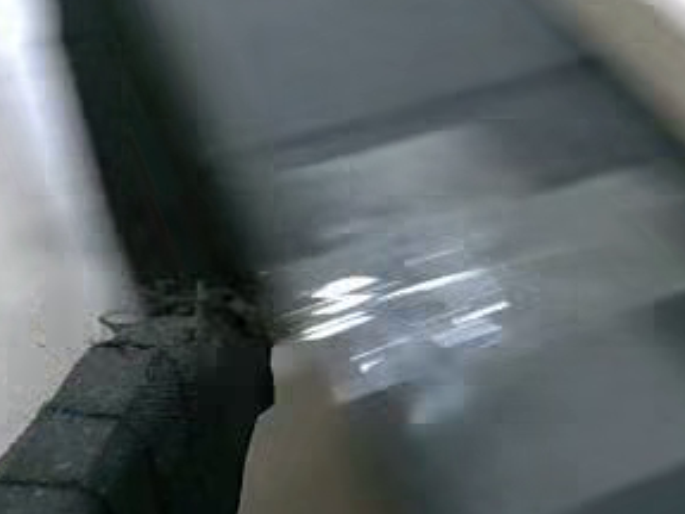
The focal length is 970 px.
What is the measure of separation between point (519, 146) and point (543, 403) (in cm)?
10.4

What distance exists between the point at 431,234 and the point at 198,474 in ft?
0.56

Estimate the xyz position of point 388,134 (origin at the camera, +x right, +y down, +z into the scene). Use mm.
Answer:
(15, -38, 300)

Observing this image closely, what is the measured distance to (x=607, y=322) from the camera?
0.696 feet

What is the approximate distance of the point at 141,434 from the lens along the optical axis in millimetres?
77

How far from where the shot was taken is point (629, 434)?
0.609ft

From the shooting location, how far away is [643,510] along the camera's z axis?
171mm

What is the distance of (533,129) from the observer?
0.936ft

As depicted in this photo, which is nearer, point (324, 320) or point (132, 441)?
point (132, 441)

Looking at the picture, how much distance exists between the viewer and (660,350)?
20.2 centimetres

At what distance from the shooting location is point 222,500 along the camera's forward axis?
9.0 centimetres

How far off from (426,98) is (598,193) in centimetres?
8.2

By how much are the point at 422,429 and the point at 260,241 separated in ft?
0.28

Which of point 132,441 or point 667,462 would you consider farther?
point 667,462

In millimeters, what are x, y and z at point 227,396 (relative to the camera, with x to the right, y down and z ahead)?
(-10, 13, 92)

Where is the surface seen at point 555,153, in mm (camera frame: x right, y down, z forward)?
(61, -30, 273)

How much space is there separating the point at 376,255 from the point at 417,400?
53 mm

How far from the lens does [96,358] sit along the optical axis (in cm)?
8.6

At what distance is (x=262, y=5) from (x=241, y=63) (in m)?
0.05

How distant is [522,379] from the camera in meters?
0.20
